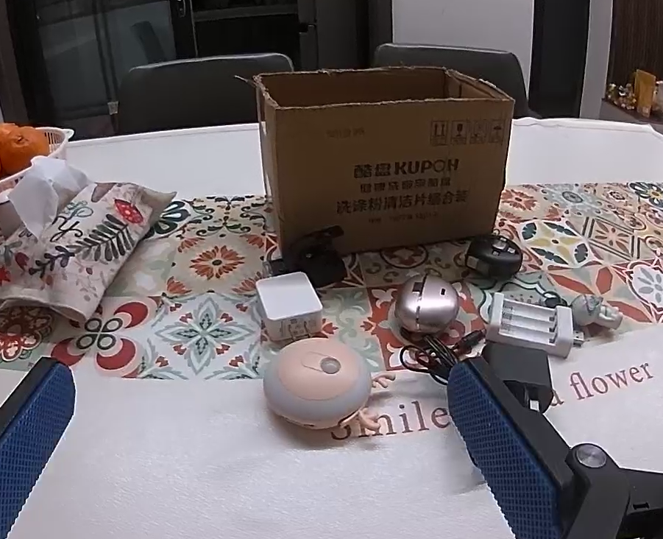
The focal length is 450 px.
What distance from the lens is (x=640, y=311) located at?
360mm

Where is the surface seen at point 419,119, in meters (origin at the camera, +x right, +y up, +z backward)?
(0.078, 0.124, -0.364)

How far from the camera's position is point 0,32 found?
3.953ft

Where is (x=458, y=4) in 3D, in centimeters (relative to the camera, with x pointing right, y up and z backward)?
(48.9, 92.4, -137.5)

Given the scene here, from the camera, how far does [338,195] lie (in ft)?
1.283

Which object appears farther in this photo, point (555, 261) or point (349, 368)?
point (555, 261)

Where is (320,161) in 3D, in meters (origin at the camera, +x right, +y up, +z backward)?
(-0.008, 0.089, -0.368)

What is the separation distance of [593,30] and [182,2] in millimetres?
2581

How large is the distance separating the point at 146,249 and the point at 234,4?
5.018ft

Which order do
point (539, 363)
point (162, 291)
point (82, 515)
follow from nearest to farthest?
point (82, 515) → point (539, 363) → point (162, 291)

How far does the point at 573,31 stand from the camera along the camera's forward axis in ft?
8.469

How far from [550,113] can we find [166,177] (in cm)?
341.4

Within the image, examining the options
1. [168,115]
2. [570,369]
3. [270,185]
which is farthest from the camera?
[168,115]

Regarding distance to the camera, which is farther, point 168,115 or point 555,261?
point 168,115

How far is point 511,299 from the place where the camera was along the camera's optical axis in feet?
1.253

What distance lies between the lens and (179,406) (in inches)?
11.37

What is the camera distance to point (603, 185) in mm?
574

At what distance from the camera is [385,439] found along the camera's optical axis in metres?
0.274

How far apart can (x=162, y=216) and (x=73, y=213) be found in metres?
0.135

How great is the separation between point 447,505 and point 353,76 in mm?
422

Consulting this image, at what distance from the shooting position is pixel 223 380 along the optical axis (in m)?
0.310

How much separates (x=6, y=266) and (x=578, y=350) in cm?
49.7

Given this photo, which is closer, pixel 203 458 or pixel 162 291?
pixel 203 458
